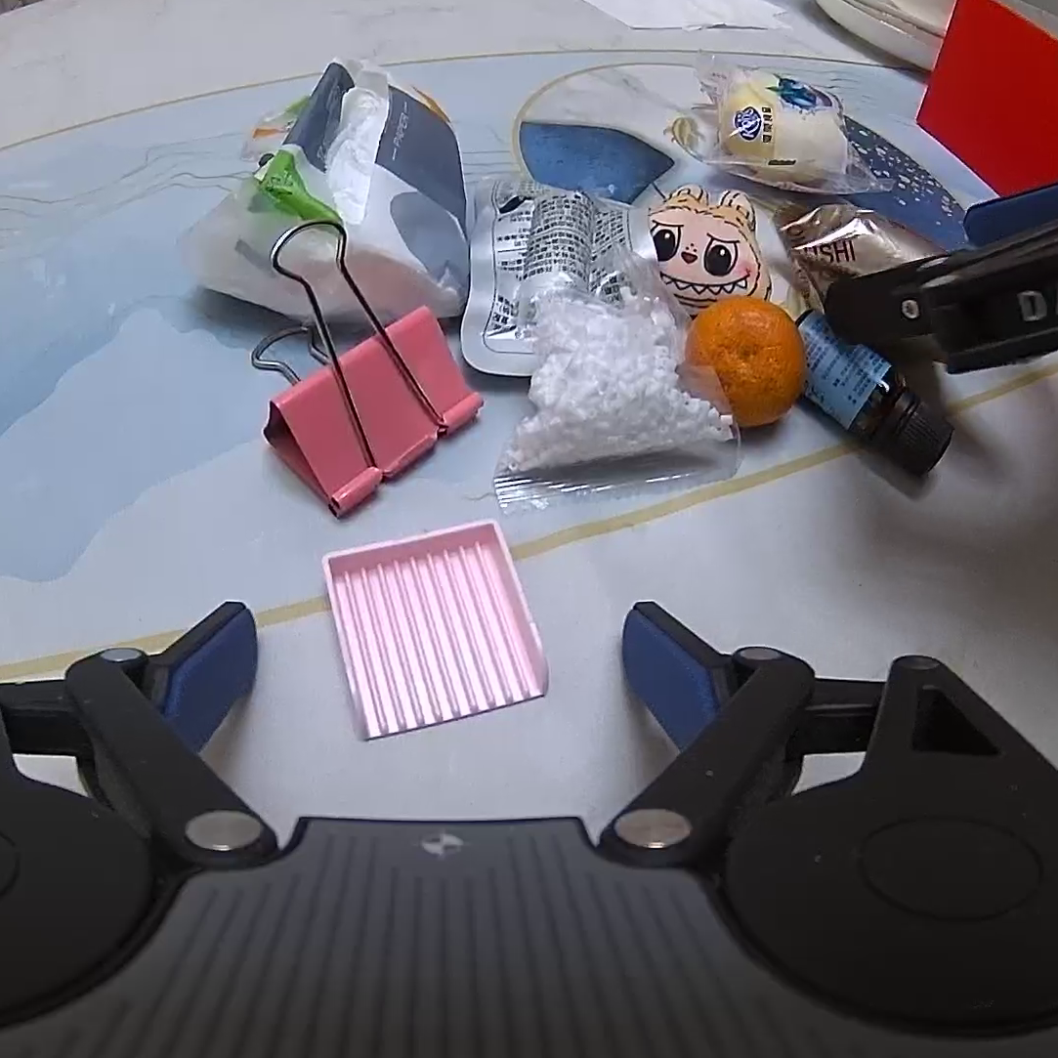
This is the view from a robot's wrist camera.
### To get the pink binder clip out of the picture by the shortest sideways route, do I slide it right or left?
left

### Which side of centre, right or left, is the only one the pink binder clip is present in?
left

